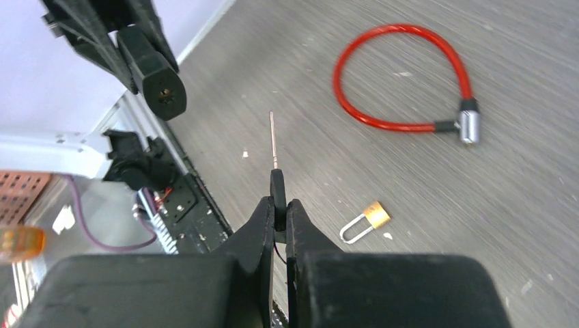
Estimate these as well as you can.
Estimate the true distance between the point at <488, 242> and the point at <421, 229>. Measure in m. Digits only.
0.074
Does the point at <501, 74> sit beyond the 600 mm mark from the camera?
no
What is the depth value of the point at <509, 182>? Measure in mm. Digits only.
352
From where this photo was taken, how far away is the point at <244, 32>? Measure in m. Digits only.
0.621
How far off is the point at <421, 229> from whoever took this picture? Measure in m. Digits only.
0.382
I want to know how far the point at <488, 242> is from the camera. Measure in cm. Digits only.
34.7
